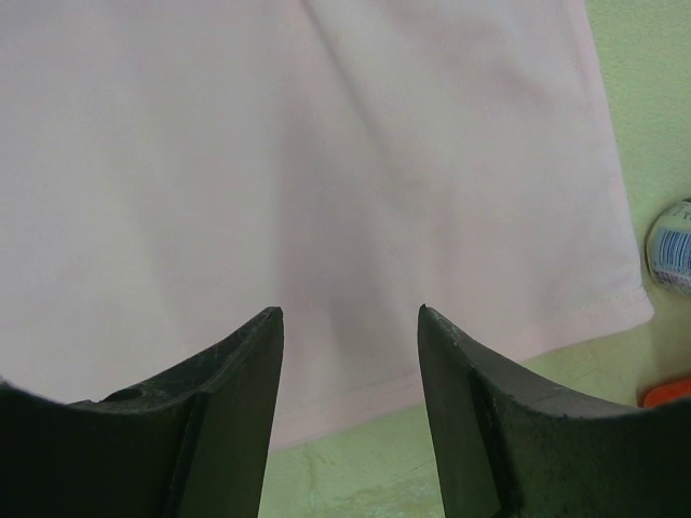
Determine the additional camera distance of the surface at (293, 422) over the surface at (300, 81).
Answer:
about 4cm
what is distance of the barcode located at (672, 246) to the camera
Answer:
about 20cm
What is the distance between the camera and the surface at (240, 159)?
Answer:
about 19cm
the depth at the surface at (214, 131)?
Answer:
about 19cm
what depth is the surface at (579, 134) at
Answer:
about 20cm
